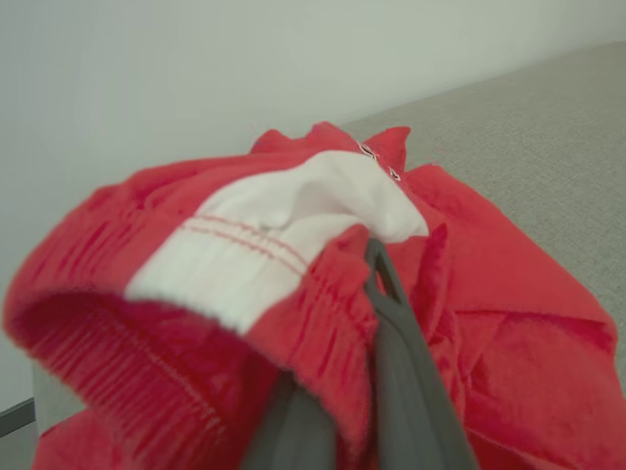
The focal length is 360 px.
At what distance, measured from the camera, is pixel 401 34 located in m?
0.362

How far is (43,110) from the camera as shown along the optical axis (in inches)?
11.03

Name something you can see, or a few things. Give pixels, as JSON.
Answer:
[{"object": "red clothing", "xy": [513, 320]}]

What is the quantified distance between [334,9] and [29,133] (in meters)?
0.271

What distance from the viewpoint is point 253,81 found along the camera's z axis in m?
0.334

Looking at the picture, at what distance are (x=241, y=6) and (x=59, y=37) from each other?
13.0 cm

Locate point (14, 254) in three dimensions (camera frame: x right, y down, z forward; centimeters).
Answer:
(-29.3, 1.9, 36.3)

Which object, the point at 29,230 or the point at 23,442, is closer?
the point at 29,230

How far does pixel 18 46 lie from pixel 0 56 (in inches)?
0.52

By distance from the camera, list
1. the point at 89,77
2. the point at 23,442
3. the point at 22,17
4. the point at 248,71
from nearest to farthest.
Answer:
1. the point at 22,17
2. the point at 89,77
3. the point at 248,71
4. the point at 23,442

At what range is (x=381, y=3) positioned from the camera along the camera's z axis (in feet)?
1.085

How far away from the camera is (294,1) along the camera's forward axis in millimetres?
299

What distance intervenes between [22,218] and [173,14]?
9.09 inches

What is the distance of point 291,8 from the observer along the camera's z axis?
30.2cm

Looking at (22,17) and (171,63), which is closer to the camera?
(22,17)

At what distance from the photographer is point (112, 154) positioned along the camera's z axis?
0.327m

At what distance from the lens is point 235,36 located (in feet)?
0.985

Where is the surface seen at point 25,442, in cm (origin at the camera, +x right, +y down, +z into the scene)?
(-34.2, 24.6, 43.0)
